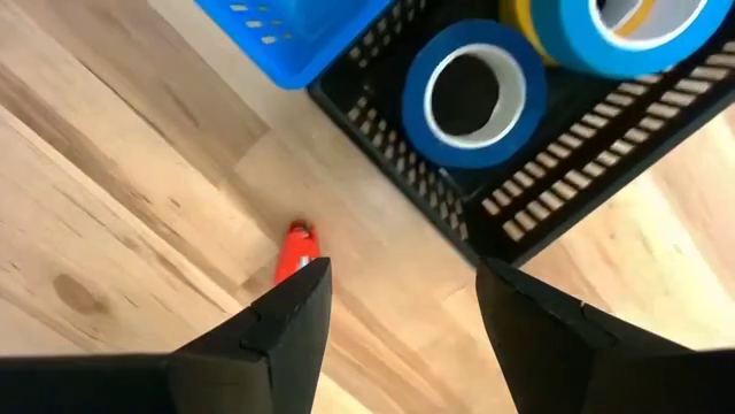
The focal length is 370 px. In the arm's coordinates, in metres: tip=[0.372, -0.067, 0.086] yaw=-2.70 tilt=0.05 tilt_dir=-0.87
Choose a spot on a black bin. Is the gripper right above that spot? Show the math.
Black bin: pixel (401, 161)
Where the gripper would land: (398, 188)
Gap right in the picture: about -0.001 m
Gap up in the picture: about 0.023 m
Picture right, in the arm's axes = (cos(yaw), sin(yaw)) = (cos(-2.70), sin(-2.70)) = (-0.904, -0.427)
Picture up, in the arm's axes = (-sin(yaw), cos(yaw)) = (0.427, -0.904)
Move = gap right * picture right + gap up * picture up = -0.001 * (-0.904, -0.427) + 0.023 * (0.427, -0.904) = (0.011, -0.020) m
New position = tip + move = (0.372, -0.067) + (0.011, -0.020) = (0.383, -0.087) m
Length of the move = sqrt(0.011^2 + (-0.020)^2) = 0.023 m
Lined up (within 0.02 m)? 0.023 >= 0.02, so no
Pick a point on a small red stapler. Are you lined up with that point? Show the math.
Small red stapler: pixel (296, 250)
Where the gripper would land: (398, 188)
Gap right in the picture: about -0.052 m
Gap up in the picture: about -0.028 m
Picture right, in the arm's axes = (cos(yaw), sin(yaw)) = (cos(-2.70), sin(-2.70)) = (-0.904, -0.427)
Picture up, in the arm's axes = (-sin(yaw), cos(yaw)) = (0.427, -0.904)
Move = gap right * picture right + gap up * picture up = -0.052 * (-0.904, -0.427) + (-0.028) * (0.427, -0.904) = (0.035, 0.048) m
New position = tip + move = (0.372, -0.067) + (0.035, 0.048) = (0.407, -0.019) m
Length of the move = sqrt(0.035^2 + 0.048^2) = 0.059 m
Lined up (within 0.02 m)? 0.059 >= 0.02, so no
